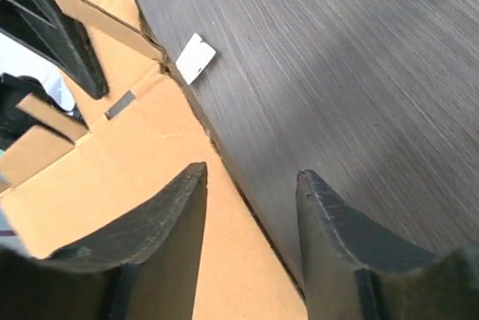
side-to-side offset of the small white scrap at (196,56) from fingertips
Use mm. Answer in a sentence.
In the left-right direction, the small white scrap at (196,56) is displaced from the claw by 67 mm left.
Estimate how much forward motion is left before the fingertips come level with the small white scrap at (196,56). Use mm. Answer in a sentence.
The approach-axis offset between the TCP and the small white scrap at (196,56) is 279 mm.
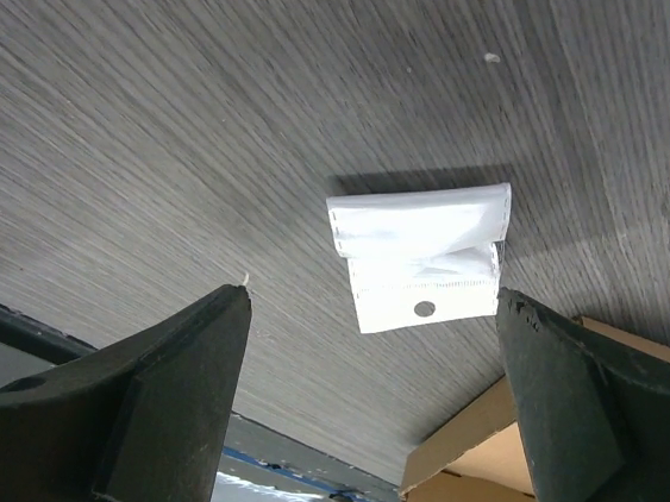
side-to-side offset of the small white scrap at (419,251) from fingertips
Use mm. Answer in a sentence.
In the left-right direction, the small white scrap at (419,251) is displaced from the claw by 15 mm right.
Estimate how much forward motion is left before the fingertips come level with the small white scrap at (419,251). Use mm. Answer in a sentence.
The approach-axis offset between the TCP and the small white scrap at (419,251) is 7 mm.
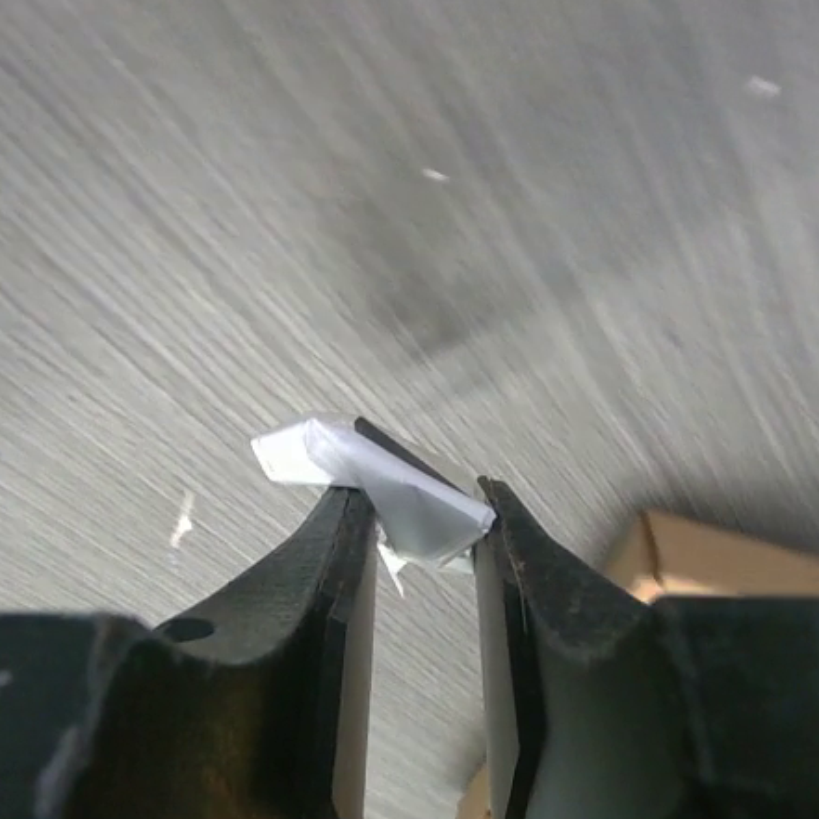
side-to-side offset of the box at (669,554) from fingertips
Use mm. Answer in a sentence.
In the left-right direction, the box at (669,554) is displaced from the claw by 72 mm right.
Estimate how much forward motion is left before the fingertips come level with the box at (669,554). Use mm. Answer in a sentence.
The approach-axis offset between the TCP and the box at (669,554) is 24 mm.
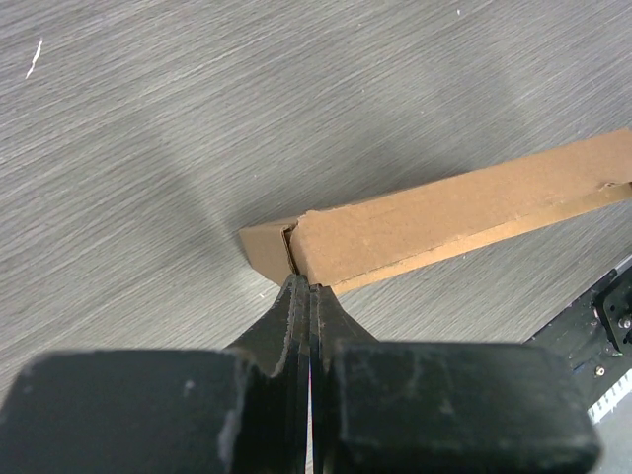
side-to-side offset of the shallow brown cardboard tray at (348,247) from fingertips
Use mm. Answer in a sentence.
In the left-right direction, the shallow brown cardboard tray at (348,247) is displaced from the claw by 15 mm right.
Estimate how much forward motion is left before the fingertips come level with the small white scrap at (38,49). Use mm. Answer in a sentence.
The approach-axis offset between the TCP and the small white scrap at (38,49) is 152 mm.
